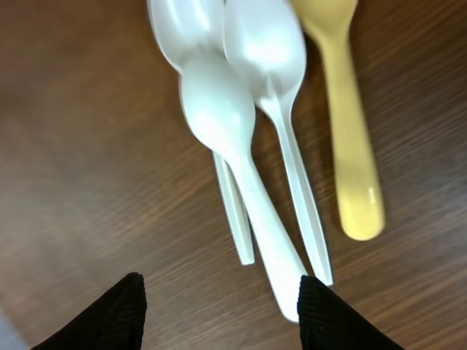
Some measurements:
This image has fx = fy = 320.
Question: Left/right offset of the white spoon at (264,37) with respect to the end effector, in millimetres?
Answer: About 20 mm to the right, I think.

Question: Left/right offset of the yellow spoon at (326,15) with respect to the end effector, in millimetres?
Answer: About 51 mm to the right, I think.

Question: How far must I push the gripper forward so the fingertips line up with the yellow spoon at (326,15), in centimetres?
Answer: It's 9.9 cm.

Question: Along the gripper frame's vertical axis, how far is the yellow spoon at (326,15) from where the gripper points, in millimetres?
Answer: Go 78 mm up.

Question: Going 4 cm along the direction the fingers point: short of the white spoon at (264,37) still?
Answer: yes

